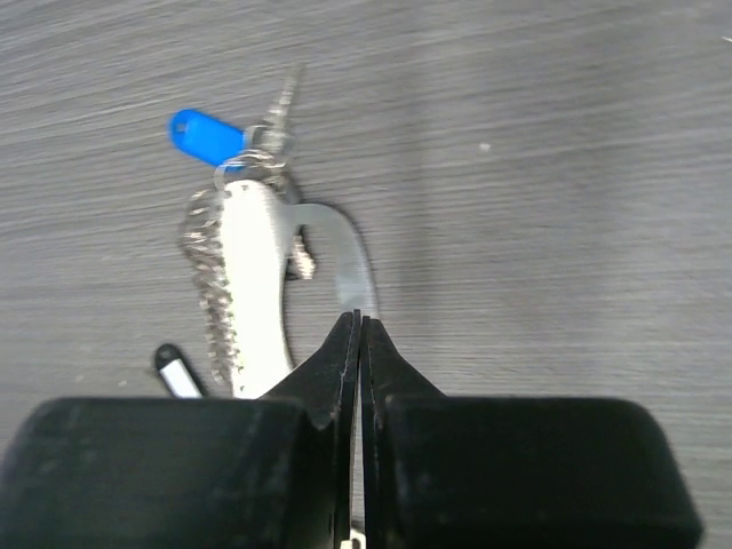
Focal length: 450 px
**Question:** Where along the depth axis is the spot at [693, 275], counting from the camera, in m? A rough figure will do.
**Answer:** That's 0.18 m.

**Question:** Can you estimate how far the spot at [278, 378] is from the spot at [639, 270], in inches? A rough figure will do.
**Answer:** Estimated: 7 in.

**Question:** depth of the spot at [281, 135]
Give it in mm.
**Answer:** Its depth is about 219 mm.

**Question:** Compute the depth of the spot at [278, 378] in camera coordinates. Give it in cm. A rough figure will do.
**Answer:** Depth: 24 cm.

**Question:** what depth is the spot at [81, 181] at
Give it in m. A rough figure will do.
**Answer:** 0.26 m or so.

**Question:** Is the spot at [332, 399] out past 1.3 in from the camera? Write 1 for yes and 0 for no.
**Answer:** 1

